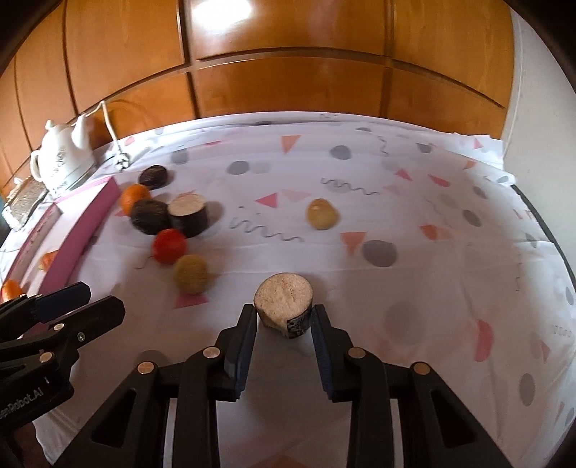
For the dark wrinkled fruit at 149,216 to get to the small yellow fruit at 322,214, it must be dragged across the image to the right.
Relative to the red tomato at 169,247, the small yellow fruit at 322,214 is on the right in the image.
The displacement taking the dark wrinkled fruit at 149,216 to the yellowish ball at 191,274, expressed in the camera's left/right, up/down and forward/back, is 2.4in to the right, 1.9in down and 1.4in back.
